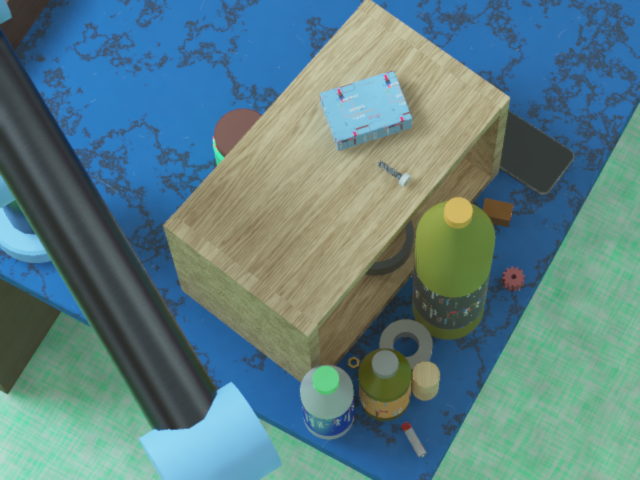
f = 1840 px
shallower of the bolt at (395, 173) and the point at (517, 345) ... bolt at (395, 173)
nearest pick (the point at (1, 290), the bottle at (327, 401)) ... bottle at (327, 401)
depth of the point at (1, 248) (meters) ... 2.29
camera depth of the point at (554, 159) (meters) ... 2.31
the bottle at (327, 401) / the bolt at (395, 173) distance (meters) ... 0.27
